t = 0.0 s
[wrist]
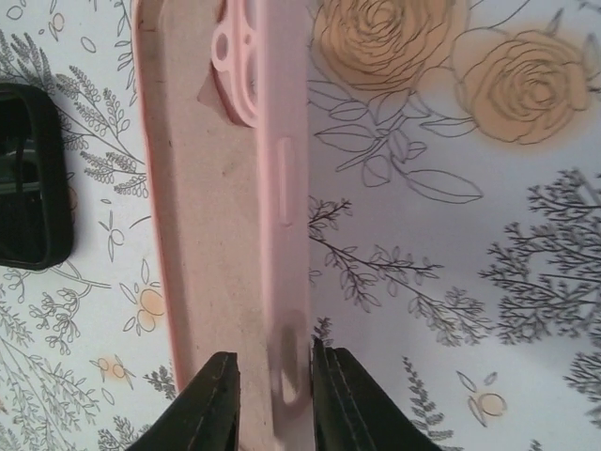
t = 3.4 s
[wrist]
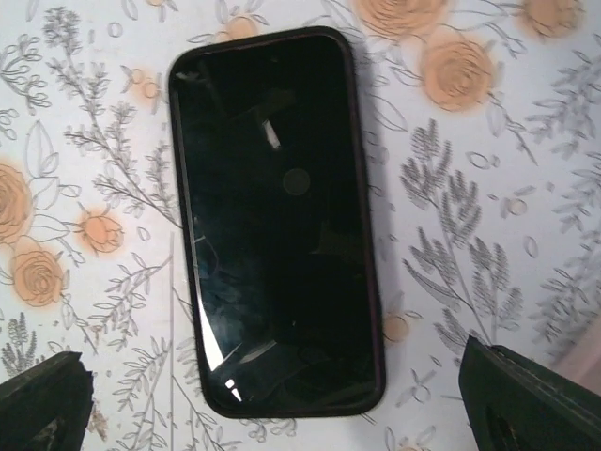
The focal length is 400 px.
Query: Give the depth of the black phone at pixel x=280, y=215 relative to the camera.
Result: 162 mm.
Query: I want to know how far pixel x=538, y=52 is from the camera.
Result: 159 mm.
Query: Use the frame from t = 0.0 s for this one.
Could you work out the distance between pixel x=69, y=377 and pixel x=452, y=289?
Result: 180 mm.
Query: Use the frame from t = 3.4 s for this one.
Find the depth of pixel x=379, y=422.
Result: 170 mm.
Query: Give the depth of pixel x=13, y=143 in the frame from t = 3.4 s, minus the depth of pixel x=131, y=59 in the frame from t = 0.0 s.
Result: 39 mm.
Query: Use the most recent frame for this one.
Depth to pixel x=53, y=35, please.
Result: 174 mm.
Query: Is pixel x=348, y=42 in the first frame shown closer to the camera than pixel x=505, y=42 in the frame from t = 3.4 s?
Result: Yes.
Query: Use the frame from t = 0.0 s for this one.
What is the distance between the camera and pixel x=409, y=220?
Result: 121 mm.
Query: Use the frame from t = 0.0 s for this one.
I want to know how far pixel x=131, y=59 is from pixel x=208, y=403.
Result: 123 mm.
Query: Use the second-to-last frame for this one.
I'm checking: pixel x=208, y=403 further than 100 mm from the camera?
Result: No.
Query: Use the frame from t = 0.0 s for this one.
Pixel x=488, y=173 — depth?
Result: 111 mm.
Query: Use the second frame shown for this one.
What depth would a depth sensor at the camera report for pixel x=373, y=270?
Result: 161 mm.
